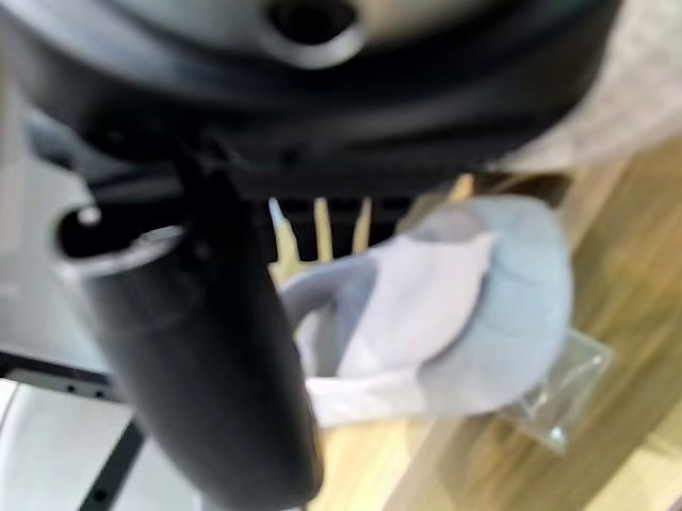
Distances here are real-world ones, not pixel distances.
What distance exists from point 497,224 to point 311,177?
0.316 ft

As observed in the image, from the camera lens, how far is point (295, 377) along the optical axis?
0.248 ft

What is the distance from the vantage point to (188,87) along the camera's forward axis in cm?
4.3

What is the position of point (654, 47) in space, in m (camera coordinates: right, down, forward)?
(0.064, -0.044, 0.064)

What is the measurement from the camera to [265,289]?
6.8 centimetres

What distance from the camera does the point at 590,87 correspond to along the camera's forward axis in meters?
0.052

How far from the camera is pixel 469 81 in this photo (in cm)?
4.5

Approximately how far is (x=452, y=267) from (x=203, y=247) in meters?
0.110

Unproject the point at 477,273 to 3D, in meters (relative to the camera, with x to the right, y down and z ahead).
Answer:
(0.056, 0.003, 0.132)

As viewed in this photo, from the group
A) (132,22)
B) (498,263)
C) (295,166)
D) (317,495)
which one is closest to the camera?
(132,22)

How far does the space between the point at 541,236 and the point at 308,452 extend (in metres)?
0.108

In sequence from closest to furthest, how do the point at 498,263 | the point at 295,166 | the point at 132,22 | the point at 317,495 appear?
1. the point at 132,22
2. the point at 295,166
3. the point at 317,495
4. the point at 498,263

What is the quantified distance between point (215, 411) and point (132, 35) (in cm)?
6.2

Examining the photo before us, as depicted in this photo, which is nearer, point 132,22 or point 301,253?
point 132,22

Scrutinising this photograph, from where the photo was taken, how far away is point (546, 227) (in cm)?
11.9

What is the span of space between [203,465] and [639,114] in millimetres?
133

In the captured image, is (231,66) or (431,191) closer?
(231,66)

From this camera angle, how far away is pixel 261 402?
0.221 feet

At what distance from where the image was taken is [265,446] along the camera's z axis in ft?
0.236

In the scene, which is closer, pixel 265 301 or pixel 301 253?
pixel 265 301

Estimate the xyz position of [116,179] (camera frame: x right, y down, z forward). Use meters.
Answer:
(-0.038, -0.015, 0.055)

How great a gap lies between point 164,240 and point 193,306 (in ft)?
0.039

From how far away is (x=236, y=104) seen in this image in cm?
4.5
